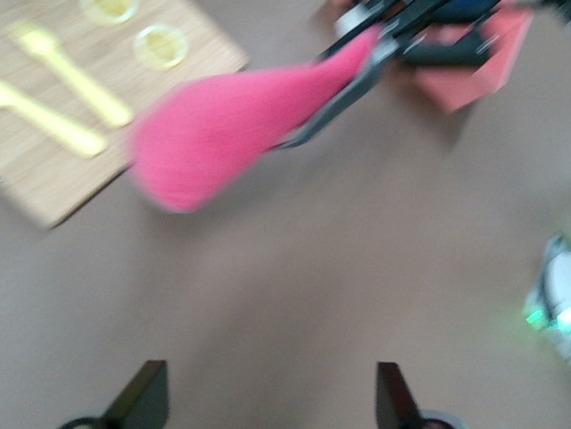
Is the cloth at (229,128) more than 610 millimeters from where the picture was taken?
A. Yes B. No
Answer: B
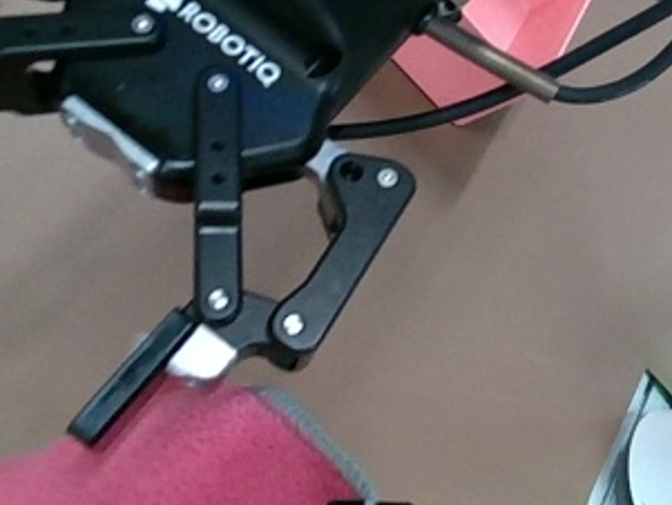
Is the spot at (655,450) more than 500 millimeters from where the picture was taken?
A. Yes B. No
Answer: A
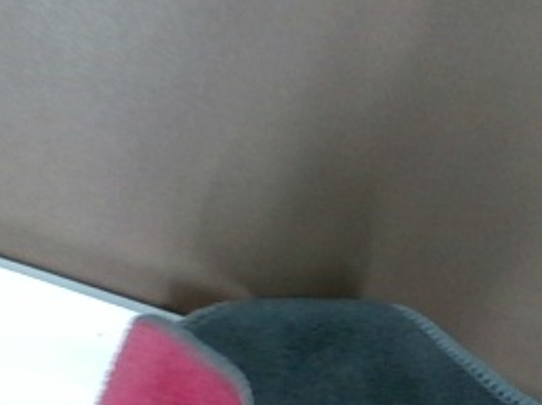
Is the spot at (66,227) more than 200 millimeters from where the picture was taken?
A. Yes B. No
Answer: A
